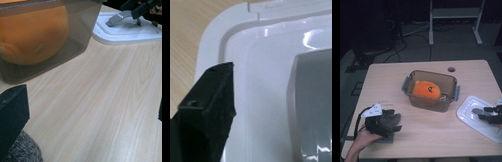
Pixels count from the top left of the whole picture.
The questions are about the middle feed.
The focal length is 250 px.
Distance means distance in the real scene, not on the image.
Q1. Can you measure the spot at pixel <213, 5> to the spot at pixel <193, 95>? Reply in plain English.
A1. The distance is about 15.7 centimeters.

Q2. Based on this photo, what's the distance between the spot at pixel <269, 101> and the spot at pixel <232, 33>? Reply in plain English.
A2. I'd say 5.9 centimeters.

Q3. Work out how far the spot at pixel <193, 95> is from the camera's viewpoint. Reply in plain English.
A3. The spot at pixel <193, 95> sits about 7.7 centimeters away.

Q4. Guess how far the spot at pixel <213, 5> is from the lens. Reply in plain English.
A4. Looks like 21.6 centimeters.

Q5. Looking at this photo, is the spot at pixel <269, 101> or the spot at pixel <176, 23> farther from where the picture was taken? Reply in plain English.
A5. The spot at pixel <176, 23> is farther.

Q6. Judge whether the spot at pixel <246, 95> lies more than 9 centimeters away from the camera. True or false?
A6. True.

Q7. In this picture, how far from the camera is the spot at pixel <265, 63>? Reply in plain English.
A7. Looks like 17.3 centimeters.

